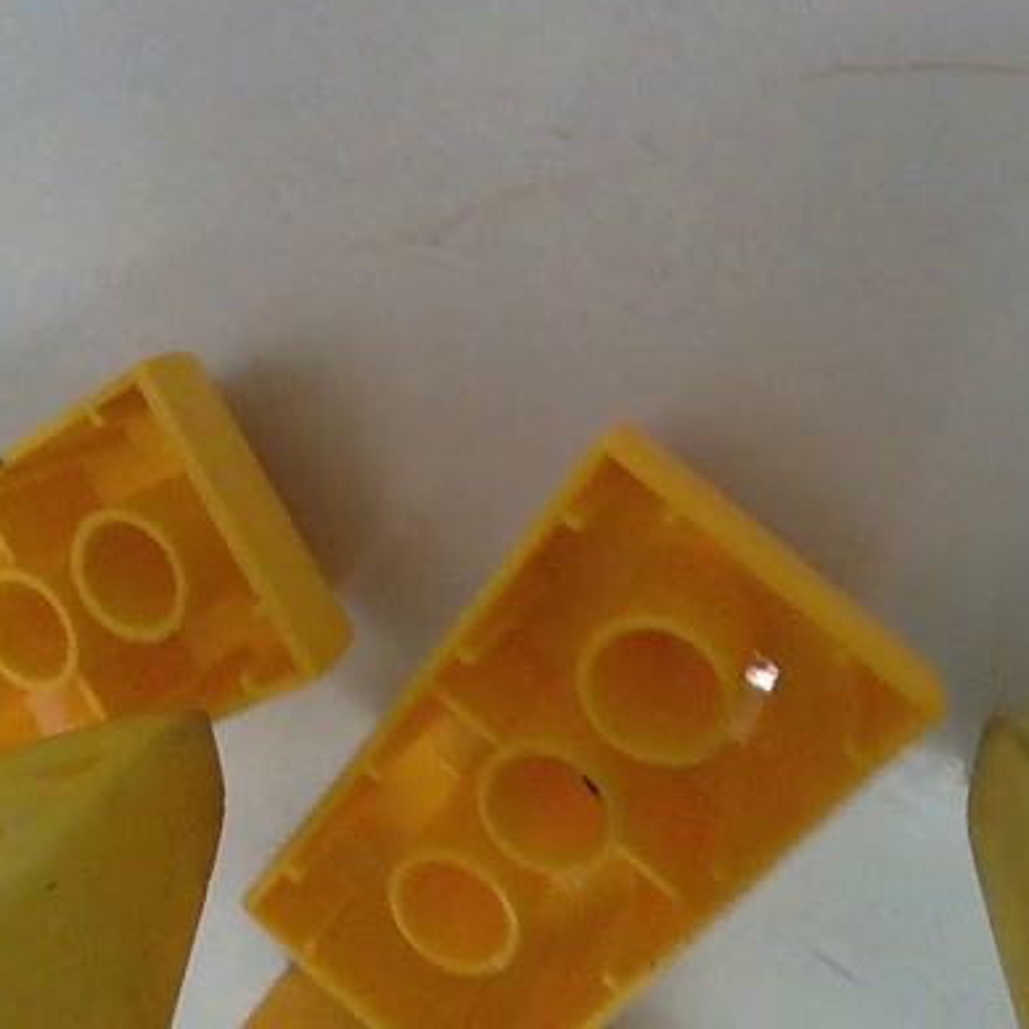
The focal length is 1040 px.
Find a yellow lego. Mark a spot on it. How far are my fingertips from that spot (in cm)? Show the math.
Where the fingertips would meet: pixel (597, 766), depth ~ 9.4 cm
Yellow lego: pixel (654, 699), depth ~ 8.4 cm
Ahead = object depth - fingertip depth = 8.4 - 9.4 = -1.0 cm
Right of the fingertips ~ 0.5 cm
Down from the fingertips ~ -0.9 cm
Total distance = sqrt(ahead**2 + right**2 + down**2) = sqrt((-1.0)**2 + 0.5**2 + (-0.9)**2) = 1.4 cm
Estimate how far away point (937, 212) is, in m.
0.087
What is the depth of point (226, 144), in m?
0.108
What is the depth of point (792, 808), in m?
0.081
